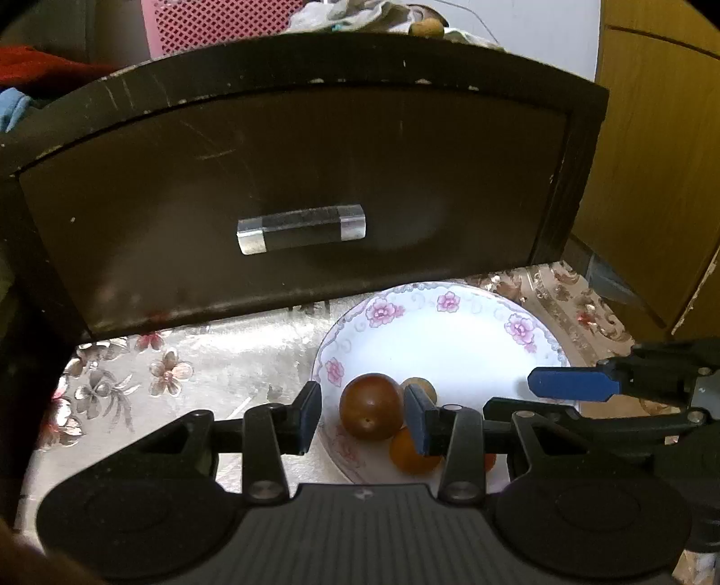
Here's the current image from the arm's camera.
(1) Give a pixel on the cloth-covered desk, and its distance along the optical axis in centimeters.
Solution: [216, 360], 24.9 cm
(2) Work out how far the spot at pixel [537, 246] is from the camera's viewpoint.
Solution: 30.2 cm
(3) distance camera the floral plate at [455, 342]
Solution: 25.7 cm
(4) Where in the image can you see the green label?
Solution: not in this picture
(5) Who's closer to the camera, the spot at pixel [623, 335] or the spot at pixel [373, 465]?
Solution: the spot at pixel [373, 465]
